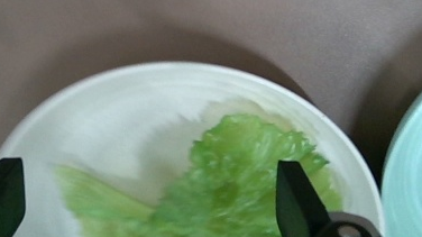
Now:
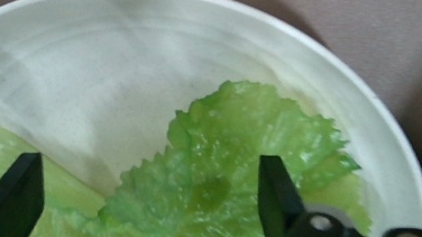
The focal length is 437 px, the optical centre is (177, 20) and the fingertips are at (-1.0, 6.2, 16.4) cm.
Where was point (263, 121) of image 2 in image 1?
[252, 140]
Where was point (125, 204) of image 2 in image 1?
[166, 209]
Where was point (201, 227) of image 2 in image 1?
[222, 219]
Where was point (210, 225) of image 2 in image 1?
[228, 217]
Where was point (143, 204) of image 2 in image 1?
[179, 207]
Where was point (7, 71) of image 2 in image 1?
[72, 128]
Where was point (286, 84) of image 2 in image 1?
[267, 110]
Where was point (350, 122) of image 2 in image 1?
[316, 131]
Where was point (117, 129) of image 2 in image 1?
[153, 158]
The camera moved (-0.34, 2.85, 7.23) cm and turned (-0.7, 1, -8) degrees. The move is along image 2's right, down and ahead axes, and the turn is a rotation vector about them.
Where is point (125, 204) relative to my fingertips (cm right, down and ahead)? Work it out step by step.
In image 1: (166, 209)
Lens distortion: small
Without the rotation = (166, 209) rotated by (0.7, -1, 8) degrees = (133, 199)
Parallax in x = 133 - 125 = 8 px, too small to triangulate
Estimated depth ≈ 17.7 cm
Right of the camera = (x - centre x) × depth / focal length = (125 - 177) × 17.7 / 437 = -2.1 cm
Down from the camera = (y - centre y) × depth / focal length = (204 - 20) × 17.7 / 437 = 7.5 cm
From the fingertips = (right, down, depth) - fingertips = (-2.1, 7.5, 17.7) - (-1.0, 6.2, 16.4) = (-1.1, 1.3, 1.3) cm
Would closing now pinch that exact spot? maybe
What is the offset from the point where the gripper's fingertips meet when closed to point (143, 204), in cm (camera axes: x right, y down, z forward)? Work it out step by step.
In image 1: (179, 207)
Lens distortion: small
Without the rotation = (179, 207) rotated by (0.7, -1, 8) degrees = (146, 199)
Parallax in y = 199 - 204 = -5 px, too small to triangulate
Estimated depth ≈ 17.4 cm
Right of the camera = (x - centre x) × depth / focal length = (143 - 177) × 17.4 / 437 = -1.4 cm
Down from the camera = (y - centre y) × depth / focal length = (204 - 20) × 17.4 / 437 = 7.3 cm
From the fingertips = (right, down, depth) - fingertips = (-1.4, 7.3, 17.4) - (-1.0, 6.2, 16.4) = (-0.4, 1.1, 1.0) cm
Would closing now pinch that exact spot? maybe
